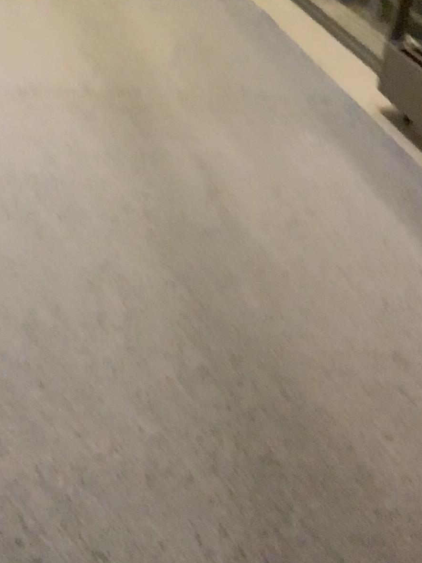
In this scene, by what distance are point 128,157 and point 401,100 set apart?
123 centimetres

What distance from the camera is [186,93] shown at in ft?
11.8

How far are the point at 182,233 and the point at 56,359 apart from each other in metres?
0.74

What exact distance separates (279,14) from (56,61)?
176cm

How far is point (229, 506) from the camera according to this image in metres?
1.66

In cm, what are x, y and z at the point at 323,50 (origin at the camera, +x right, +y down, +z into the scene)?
(63, -131, 432)

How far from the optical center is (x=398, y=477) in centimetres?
177

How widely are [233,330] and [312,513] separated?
62 centimetres

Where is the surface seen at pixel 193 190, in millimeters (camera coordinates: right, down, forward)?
(-64, -335, 2796)

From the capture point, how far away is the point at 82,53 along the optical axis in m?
3.91

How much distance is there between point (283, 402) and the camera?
6.34 ft

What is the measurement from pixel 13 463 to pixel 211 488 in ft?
1.44

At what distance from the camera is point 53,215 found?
8.38 ft

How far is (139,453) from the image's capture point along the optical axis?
1.75 metres

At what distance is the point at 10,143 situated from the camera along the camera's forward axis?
2.96 metres

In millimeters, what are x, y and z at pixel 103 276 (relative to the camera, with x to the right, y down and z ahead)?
(-325, -15, 2299)

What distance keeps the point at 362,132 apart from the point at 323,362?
1590mm

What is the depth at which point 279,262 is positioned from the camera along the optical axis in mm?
2452
